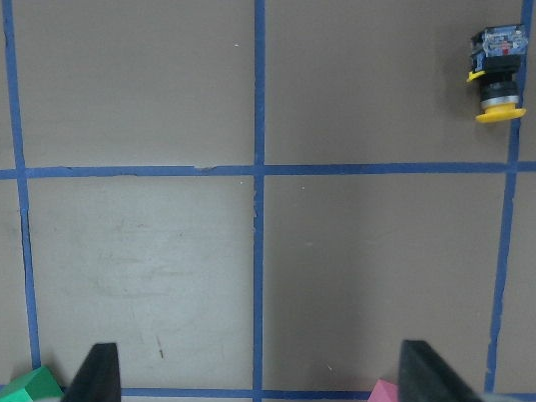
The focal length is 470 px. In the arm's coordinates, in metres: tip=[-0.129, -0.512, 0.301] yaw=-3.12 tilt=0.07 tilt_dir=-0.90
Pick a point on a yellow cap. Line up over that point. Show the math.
Yellow cap: at (501, 112)
Spot straight below the gripper: (255, 228)
Offset right in the picture ~ 0.216 m
Offset up in the picture ~ 0.106 m
Picture right, in the arm's axes = (cos(yaw), sin(yaw)) = (cos(-3.12), sin(-3.12)) = (-1.000, -0.022)
Picture up, in the arm's axes = (-sin(yaw), cos(yaw)) = (0.022, -1.000)
Move = offset right * picture right + offset up * picture up = 0.216 * (-1.000, -0.022) + 0.106 * (0.022, -1.000) = (-0.214, -0.111) m
Goal = tip + move = (-0.129, -0.512) + (-0.214, -0.111) = (-0.343, -0.623) m
Distance to move = sqrt((-0.214)**2 + (-0.111)**2) = 0.241 m
Lined up already (within 0.02 m)? 0.241 >= 0.02, so no
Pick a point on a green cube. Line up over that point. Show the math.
Green cube: at (35, 385)
Spot straight below the gripper: (255, 228)
Offset right in the picture ~ -0.228 m
Offset up in the picture ~ -0.158 m
Picture right, in the arm's axes = (cos(yaw), sin(yaw)) = (cos(-3.12), sin(-3.12)) = (-1.000, -0.022)
Picture up, in the arm's axes = (-sin(yaw), cos(yaw)) = (0.022, -1.000)
Move = offset right * picture right + offset up * picture up = -0.228 * (-1.000, -0.022) + (-0.158) * (0.022, -1.000) = (0.225, 0.163) m
Goal = tip + move = (-0.129, -0.512) + (0.225, 0.163) = (0.096, -0.349) m
Distance to move = sqrt(0.225**2 + 0.163**2) = 0.278 m
Lined up already (within 0.02 m)? 0.278 >= 0.02, so no
